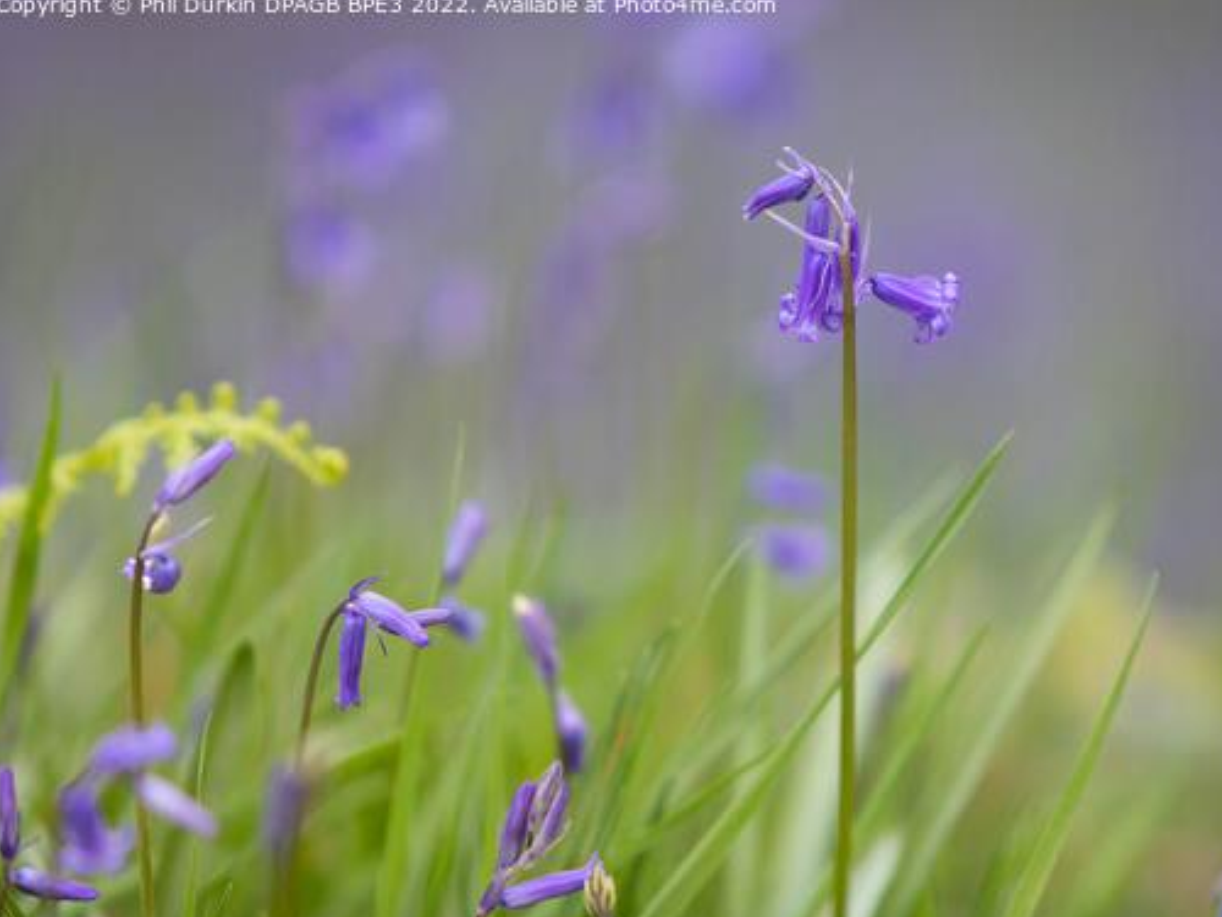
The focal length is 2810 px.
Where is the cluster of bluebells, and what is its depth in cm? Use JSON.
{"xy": [841, 257], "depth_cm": 50.9}
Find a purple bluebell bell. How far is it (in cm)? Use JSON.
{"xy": [350, 659], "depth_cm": 52.2}
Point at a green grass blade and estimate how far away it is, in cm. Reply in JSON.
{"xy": [995, 720], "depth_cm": 56.9}
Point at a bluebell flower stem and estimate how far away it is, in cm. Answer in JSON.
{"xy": [846, 617], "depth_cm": 50.3}
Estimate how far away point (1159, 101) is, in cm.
58.7
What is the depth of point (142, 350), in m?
0.615
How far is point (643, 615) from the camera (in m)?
0.620
